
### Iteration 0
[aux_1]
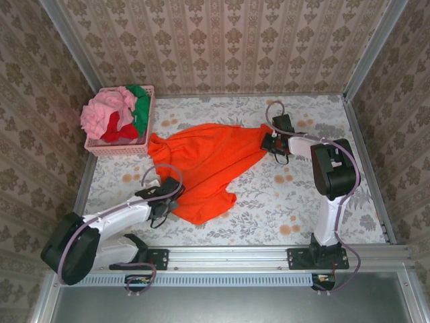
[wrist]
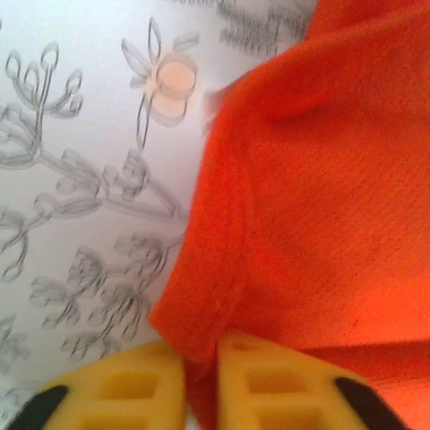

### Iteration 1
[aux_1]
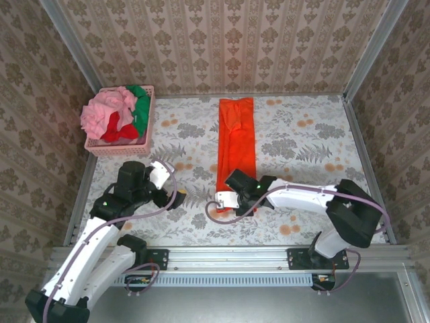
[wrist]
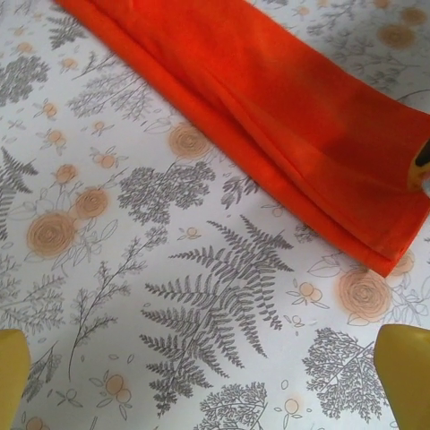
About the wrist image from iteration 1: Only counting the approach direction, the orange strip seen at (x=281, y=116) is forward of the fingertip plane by 259 millimetres.
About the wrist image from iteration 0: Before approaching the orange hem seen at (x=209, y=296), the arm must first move 2 millimetres right and 19 millimetres up.
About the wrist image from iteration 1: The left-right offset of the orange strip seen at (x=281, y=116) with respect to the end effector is 76 millimetres right.
